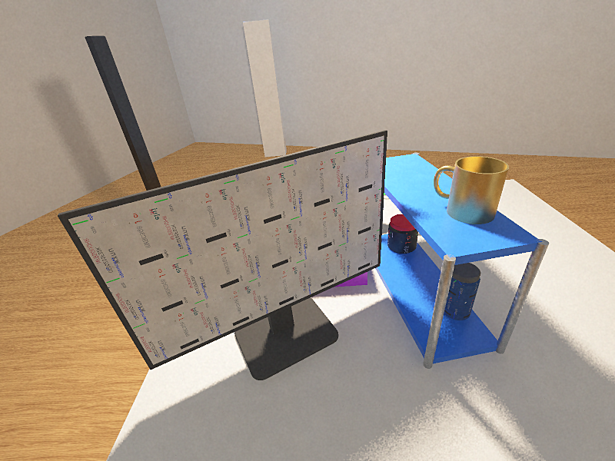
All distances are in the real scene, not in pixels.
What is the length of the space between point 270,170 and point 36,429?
1567 mm

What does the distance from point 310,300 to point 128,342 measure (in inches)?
49.90

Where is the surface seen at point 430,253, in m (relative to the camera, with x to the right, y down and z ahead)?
(0.388, 0.071, 0.973)

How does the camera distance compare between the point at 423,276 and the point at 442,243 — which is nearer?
the point at 442,243

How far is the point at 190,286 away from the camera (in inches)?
22.19

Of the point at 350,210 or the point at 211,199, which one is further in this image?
the point at 350,210

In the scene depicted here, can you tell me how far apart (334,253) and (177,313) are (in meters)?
0.344

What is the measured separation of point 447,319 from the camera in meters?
0.733

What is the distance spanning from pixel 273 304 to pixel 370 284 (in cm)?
31.9

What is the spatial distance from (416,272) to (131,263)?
70.8 centimetres

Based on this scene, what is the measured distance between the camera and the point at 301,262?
2.194ft

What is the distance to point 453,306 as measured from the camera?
0.705 metres

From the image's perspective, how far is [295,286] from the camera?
693 millimetres

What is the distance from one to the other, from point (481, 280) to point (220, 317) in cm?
69.9

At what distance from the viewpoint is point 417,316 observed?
74.6 cm

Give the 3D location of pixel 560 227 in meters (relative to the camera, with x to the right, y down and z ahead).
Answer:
(0.842, -0.009, 1.027)

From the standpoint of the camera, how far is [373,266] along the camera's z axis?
798mm

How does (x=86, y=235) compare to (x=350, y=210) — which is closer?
(x=86, y=235)

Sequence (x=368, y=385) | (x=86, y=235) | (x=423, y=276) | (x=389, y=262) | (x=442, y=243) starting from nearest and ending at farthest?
(x=86, y=235) → (x=442, y=243) → (x=368, y=385) → (x=423, y=276) → (x=389, y=262)

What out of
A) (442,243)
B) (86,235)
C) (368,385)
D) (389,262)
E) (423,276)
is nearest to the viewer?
(86,235)

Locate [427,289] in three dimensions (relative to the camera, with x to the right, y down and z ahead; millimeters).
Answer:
(317, 156, 820)

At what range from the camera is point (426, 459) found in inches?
20.35

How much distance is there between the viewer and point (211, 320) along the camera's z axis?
0.622m
